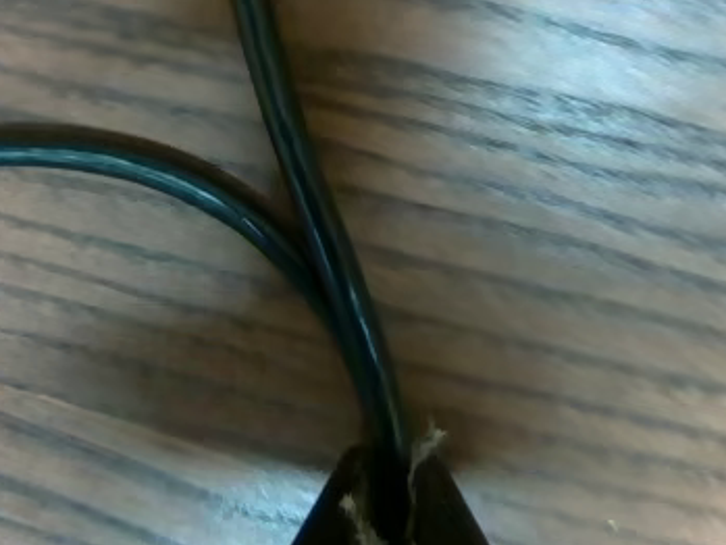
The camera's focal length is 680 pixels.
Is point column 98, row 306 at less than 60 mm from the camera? No.
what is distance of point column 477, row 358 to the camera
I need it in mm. 95 mm.
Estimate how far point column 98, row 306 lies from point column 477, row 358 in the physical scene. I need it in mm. 53 mm.
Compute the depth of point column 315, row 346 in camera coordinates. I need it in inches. 3.7 in.
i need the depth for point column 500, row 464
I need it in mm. 99 mm.
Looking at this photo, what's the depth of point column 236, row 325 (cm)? 9.5 cm.
